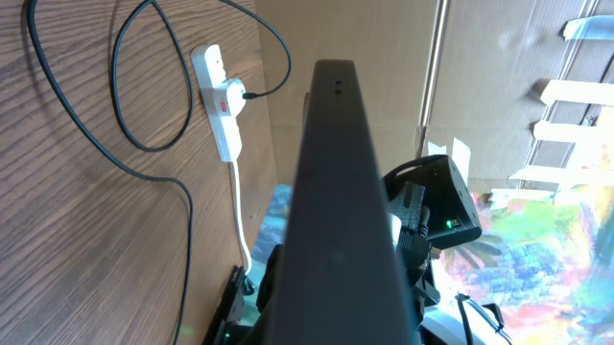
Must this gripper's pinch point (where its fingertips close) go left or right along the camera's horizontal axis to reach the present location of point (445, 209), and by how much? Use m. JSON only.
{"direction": "right", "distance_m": 0.100}

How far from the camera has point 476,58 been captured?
0.76m

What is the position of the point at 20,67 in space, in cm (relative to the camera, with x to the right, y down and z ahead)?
(-21.3, -7.9, 23.0)

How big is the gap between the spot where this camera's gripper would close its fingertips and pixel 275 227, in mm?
1078

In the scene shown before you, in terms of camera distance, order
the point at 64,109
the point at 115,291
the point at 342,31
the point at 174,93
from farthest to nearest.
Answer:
1. the point at 342,31
2. the point at 174,93
3. the point at 115,291
4. the point at 64,109

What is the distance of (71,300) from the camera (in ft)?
0.91

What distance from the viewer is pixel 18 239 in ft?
0.76

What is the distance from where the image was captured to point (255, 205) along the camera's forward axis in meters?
0.80

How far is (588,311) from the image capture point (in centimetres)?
120.6

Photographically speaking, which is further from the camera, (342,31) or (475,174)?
(475,174)

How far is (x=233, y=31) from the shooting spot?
2.044 feet

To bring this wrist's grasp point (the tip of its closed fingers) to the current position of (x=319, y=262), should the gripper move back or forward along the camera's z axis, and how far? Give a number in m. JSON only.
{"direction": "back", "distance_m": 0.046}

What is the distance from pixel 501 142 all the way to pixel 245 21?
29.49 inches

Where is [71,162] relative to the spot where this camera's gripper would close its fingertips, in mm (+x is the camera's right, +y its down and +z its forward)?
(-208, -43, 178)

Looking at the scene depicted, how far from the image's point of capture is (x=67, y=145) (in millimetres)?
269

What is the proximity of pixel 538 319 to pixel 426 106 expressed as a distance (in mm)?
1092

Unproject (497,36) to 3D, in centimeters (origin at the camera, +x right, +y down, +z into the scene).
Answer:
(45.0, -32.4, 73.2)

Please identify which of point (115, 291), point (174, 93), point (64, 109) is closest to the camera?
point (64, 109)

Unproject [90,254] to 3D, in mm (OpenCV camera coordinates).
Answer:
(-209, 78, 297)

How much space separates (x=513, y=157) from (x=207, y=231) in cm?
85.7

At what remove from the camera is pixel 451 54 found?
0.77 m

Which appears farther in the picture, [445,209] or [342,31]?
[342,31]

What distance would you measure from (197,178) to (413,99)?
0.61 meters

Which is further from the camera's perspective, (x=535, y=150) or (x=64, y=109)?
(x=535, y=150)

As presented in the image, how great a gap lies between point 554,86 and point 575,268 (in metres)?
0.73

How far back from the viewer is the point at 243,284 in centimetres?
66.3

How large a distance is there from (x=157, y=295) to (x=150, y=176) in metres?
0.16
